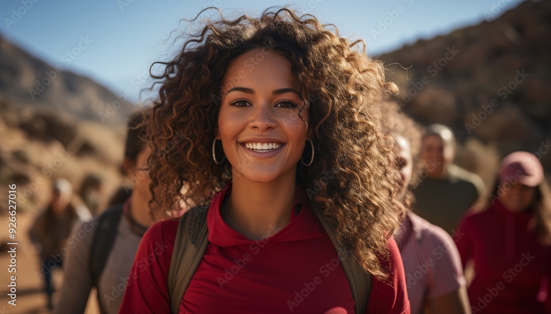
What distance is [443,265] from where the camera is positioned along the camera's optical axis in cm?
222

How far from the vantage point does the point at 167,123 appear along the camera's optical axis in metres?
2.05

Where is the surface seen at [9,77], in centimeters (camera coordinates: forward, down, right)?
(5403, -1066, -3548)

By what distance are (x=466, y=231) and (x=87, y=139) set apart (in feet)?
68.4

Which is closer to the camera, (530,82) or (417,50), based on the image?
(530,82)

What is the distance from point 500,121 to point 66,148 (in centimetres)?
2082

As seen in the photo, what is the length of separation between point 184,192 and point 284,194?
0.69m

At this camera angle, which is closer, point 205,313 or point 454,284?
point 205,313

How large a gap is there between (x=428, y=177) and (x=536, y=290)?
1638 mm

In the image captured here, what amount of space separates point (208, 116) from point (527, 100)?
22593mm

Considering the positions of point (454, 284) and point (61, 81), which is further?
point (61, 81)

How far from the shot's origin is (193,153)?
2150 mm

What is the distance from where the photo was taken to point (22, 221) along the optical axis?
43.7ft

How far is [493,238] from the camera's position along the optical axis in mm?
3539

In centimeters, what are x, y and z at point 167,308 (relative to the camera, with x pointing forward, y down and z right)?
(174, 65, -46)

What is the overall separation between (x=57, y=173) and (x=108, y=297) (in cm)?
1676

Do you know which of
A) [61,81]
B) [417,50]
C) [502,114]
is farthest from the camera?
[61,81]

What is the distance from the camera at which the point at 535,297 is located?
330cm

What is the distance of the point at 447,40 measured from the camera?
28.9 metres

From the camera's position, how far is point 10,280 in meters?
8.73

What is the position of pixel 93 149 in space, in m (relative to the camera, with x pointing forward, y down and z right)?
(20.58, -0.39, -9.26)

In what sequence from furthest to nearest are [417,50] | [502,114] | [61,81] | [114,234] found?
[61,81], [417,50], [502,114], [114,234]

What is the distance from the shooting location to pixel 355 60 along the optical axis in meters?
2.02
